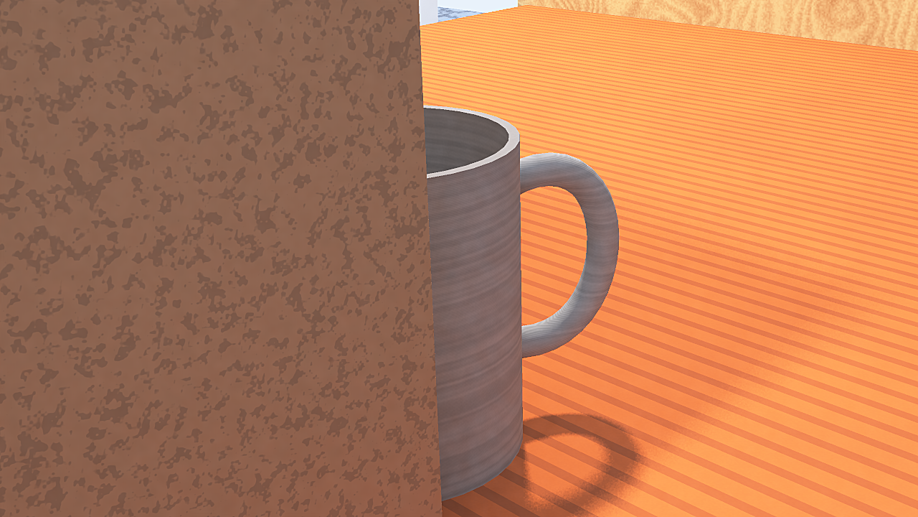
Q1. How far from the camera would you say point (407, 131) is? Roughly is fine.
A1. 20 centimetres

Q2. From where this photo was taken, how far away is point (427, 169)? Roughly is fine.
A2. 33 centimetres

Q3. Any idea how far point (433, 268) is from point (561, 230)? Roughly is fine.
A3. 22 centimetres

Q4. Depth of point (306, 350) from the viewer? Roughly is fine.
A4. 20 centimetres

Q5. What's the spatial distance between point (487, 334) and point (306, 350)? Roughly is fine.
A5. 9 centimetres

